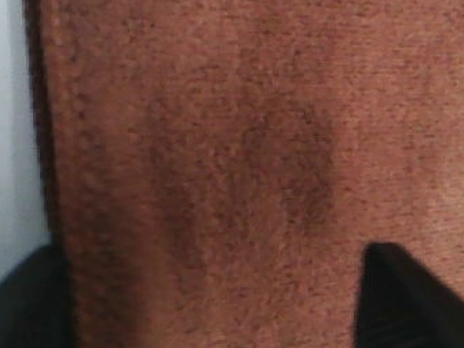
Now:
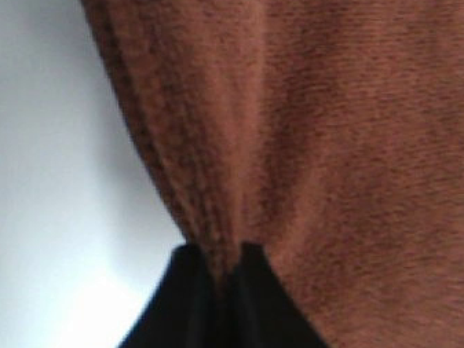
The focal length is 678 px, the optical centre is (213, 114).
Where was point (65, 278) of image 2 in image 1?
out of view
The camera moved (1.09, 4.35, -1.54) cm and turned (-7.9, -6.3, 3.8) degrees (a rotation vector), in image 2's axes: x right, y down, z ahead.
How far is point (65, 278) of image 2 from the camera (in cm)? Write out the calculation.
In image 1: out of view, so can't triangulate
Depth by eye ~ 16.1 cm
